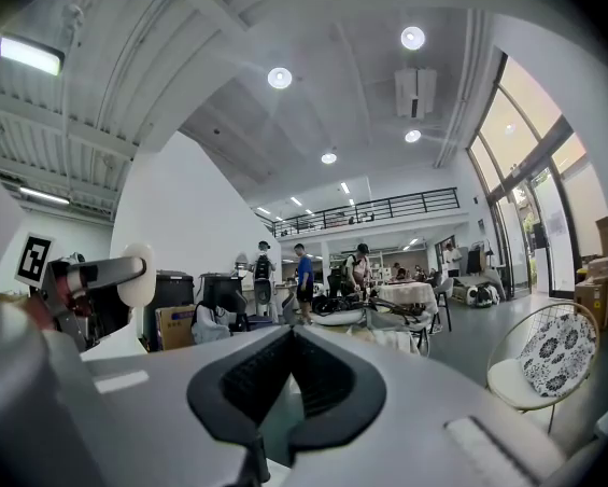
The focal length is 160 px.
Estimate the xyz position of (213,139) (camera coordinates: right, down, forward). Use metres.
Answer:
(-3.256, -3.845, 4.861)

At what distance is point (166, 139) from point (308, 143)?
542.1 cm

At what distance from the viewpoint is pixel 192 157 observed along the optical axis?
2.45 meters

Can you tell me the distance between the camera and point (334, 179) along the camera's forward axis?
6.26 m

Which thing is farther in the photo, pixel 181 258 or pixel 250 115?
pixel 250 115

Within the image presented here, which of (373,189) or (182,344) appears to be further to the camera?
(373,189)

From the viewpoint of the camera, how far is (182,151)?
2232mm

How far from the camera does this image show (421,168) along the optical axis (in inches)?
204.35

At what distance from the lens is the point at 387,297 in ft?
7.14

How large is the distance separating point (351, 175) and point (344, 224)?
1975 mm

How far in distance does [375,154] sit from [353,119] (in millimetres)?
1611

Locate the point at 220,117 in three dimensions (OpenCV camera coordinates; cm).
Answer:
(-268.9, -415.4, 416.6)

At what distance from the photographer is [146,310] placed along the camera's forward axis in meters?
1.19

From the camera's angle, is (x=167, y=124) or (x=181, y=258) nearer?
(x=167, y=124)

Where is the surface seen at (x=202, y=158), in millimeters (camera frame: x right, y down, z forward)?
(-2005, -1716, 2703)

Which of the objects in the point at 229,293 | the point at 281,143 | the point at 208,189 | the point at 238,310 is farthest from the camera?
the point at 281,143

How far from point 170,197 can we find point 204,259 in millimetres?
1149

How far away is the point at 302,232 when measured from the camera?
22.651ft

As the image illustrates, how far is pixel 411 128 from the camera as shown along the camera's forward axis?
4.26 meters

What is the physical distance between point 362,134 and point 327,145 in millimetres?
1328

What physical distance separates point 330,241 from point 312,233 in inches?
30.83

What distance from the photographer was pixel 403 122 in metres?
4.15

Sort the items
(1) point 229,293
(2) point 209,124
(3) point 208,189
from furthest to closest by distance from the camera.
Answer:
(2) point 209,124 > (3) point 208,189 > (1) point 229,293
